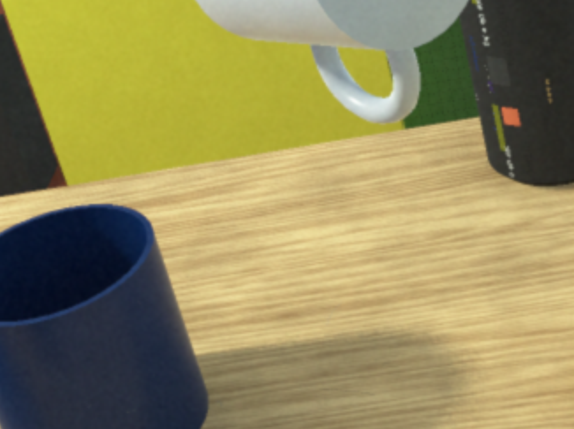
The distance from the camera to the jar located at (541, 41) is 71 cm.
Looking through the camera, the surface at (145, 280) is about 62 cm away.
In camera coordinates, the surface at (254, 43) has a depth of 217 cm.
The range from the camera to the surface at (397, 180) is 81 cm.
